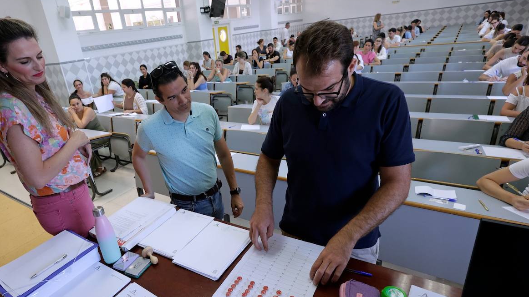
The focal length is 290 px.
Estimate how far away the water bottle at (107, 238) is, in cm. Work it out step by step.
Edge pixels: (96, 206), (114, 263)
Real span ~ 23.2 cm
Apparent span = sqrt((114 - 96)**2 + (263 - 206)**2) = 60 px
Distance = focal length * real span / apparent span = 290 * 23.2 / 60 = 112.1 cm
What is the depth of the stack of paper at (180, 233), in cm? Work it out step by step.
Edge pixels: (138, 244), (213, 218)
Real span ~ 34.8 cm
Apparent span = sqrt((213 - 138)**2 + (244 - 218)**2) = 79 px
Distance = focal length * real span / apparent span = 290 * 34.8 / 79 = 127.7 cm
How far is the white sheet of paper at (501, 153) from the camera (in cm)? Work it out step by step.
Edge pixels: (482, 150), (526, 156)
Real span ~ 33.6 cm
Apparent span = sqrt((526 - 482)**2 + (156 - 150)**2) = 44 px
Distance = focal length * real span / apparent span = 290 * 33.6 / 44 = 221.5 cm
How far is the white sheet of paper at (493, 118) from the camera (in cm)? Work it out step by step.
Edge pixels: (478, 117), (513, 119)
Real span ~ 35.0 cm
Apparent span = sqrt((513 - 478)**2 + (119 - 117)**2) = 35 px
Distance = focal length * real span / apparent span = 290 * 35.0 / 35 = 290.0 cm
